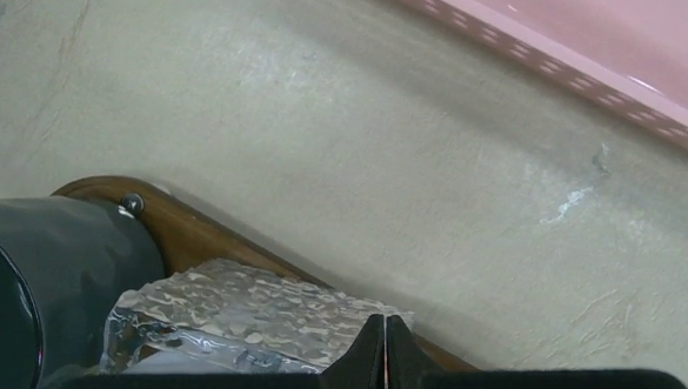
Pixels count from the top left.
**Question:** Which of the two, pixel (69,15) or pixel (499,46), is further from the camera?
**Answer:** Pixel (69,15).

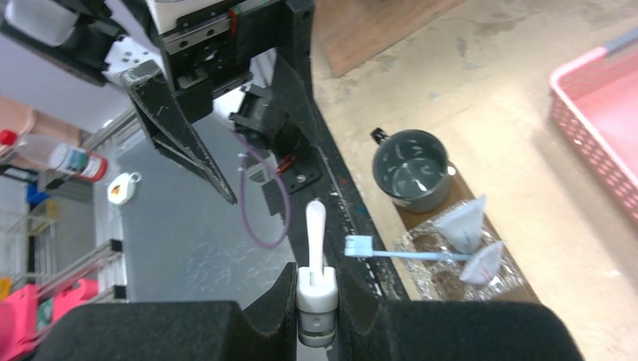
**Question:** Which of the two, pixel (169,245) or pixel (192,77), is further from the camera?
**Answer:** Pixel (169,245).

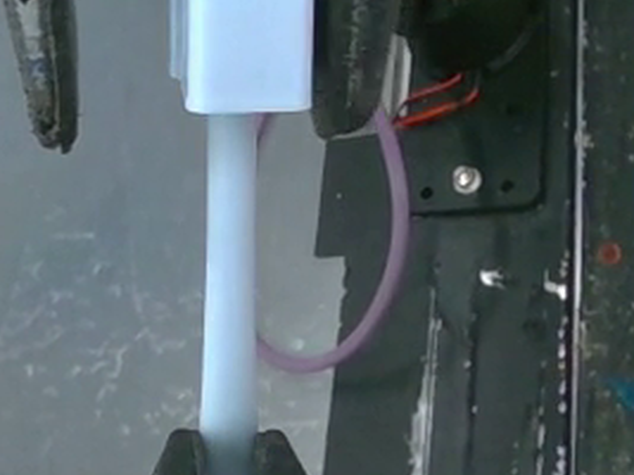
**Question:** Which of the two, pixel (495,471) or pixel (117,105), is further from the camera?
**Answer:** Pixel (117,105).

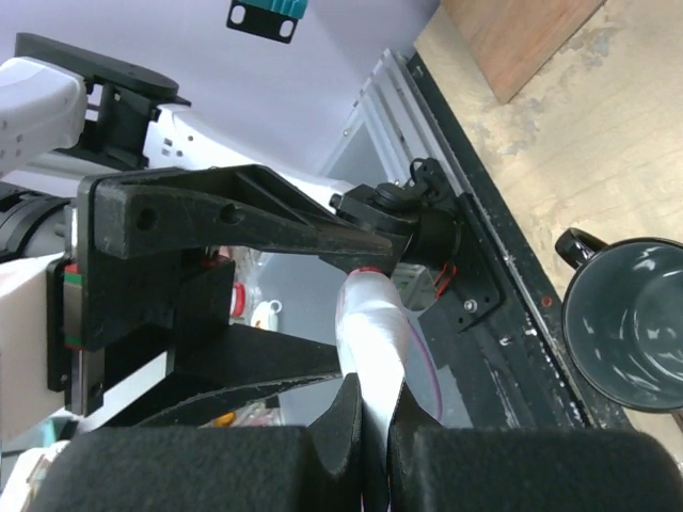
**Question:** Which of the two, pixel (593,40) or pixel (169,37), is further from the camera?
**Answer:** Pixel (169,37).

